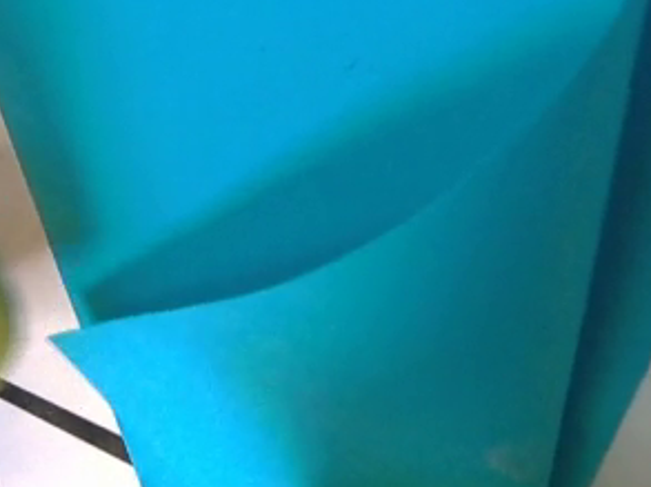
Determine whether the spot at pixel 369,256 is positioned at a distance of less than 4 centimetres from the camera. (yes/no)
no
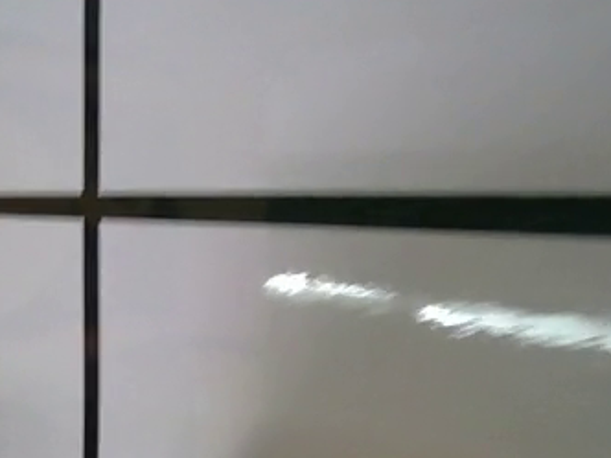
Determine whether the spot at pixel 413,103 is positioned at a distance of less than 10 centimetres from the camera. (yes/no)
yes
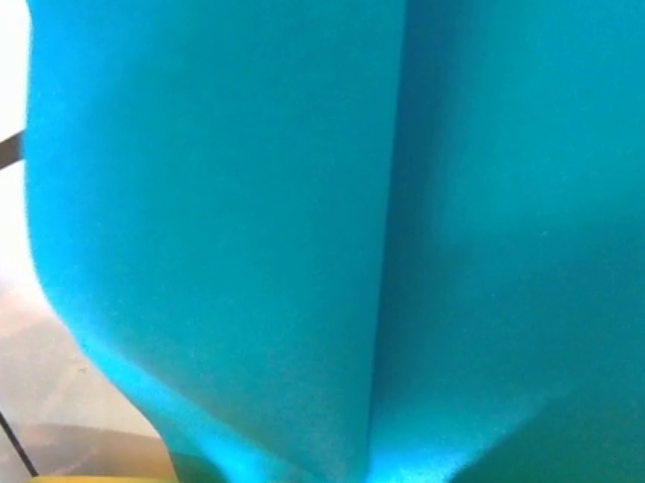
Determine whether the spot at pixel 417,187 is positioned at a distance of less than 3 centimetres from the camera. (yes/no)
no
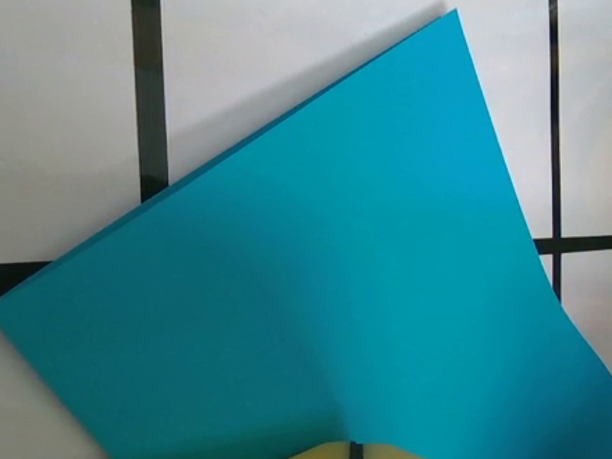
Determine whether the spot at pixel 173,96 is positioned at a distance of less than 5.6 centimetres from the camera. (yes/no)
no
